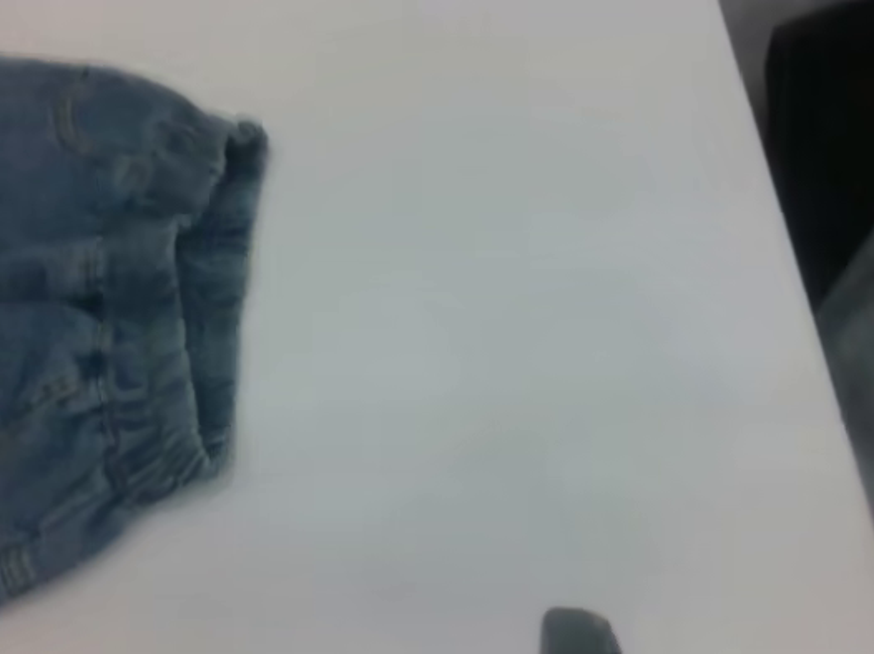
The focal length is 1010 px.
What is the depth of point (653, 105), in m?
0.545
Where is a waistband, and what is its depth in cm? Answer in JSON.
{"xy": [206, 331], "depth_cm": 49.0}
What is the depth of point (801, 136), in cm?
61.3
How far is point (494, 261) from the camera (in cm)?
50.2
